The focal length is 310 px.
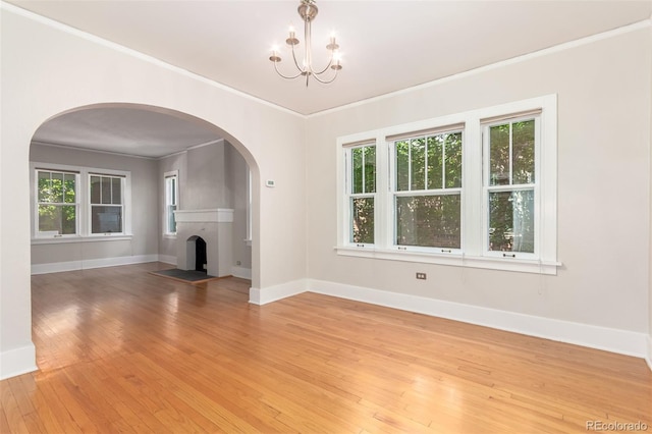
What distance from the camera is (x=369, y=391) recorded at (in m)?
2.17

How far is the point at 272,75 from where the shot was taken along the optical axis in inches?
143

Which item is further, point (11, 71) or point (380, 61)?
point (380, 61)

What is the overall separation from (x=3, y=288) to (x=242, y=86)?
3069 mm

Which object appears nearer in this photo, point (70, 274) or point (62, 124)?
point (62, 124)

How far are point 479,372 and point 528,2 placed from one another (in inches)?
115

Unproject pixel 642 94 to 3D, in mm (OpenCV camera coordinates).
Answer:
(2749, -1067, 2660)

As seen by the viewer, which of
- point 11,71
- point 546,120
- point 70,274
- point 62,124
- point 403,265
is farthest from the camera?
point 70,274

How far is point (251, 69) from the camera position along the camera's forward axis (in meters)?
3.48

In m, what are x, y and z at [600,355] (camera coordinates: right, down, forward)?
(2.43, 1.22, 2.71)

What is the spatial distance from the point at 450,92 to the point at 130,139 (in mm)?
6422

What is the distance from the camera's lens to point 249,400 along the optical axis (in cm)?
206

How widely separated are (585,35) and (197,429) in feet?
14.5

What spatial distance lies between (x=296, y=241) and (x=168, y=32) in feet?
10.3

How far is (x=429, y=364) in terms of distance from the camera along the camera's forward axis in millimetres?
2566

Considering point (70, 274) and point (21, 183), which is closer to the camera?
point (21, 183)

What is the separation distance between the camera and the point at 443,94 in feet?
12.2

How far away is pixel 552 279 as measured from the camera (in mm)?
3059

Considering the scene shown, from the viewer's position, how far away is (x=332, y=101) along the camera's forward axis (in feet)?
14.6

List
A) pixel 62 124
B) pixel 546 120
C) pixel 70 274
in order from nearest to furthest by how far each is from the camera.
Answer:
pixel 546 120 < pixel 62 124 < pixel 70 274

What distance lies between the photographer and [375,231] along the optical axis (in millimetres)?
4367

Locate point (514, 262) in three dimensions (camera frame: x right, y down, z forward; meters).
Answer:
(2.00, 0.48, 3.23)

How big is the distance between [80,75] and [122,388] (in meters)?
2.65
